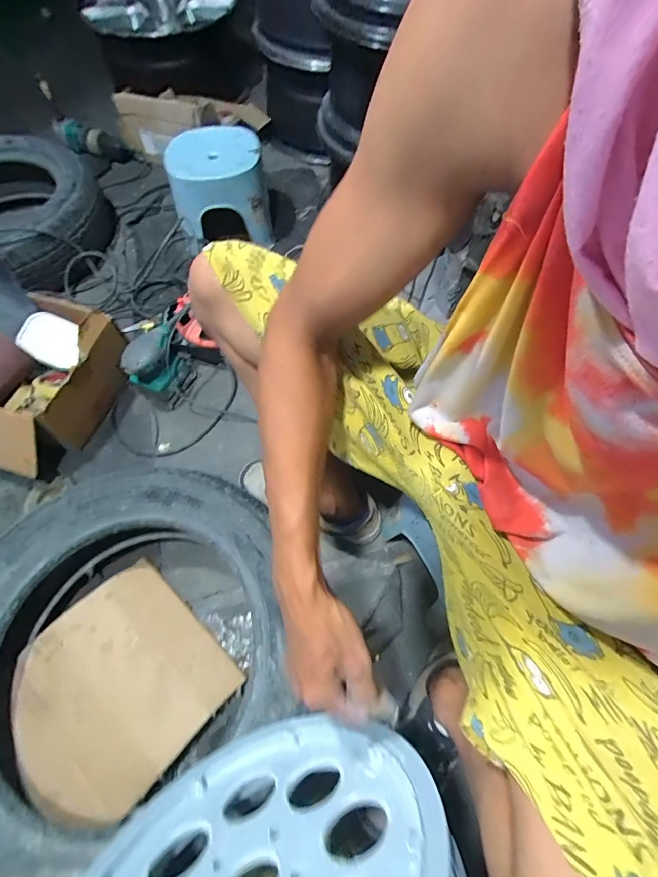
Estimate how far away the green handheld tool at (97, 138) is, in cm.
118.9
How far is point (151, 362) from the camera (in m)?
0.786
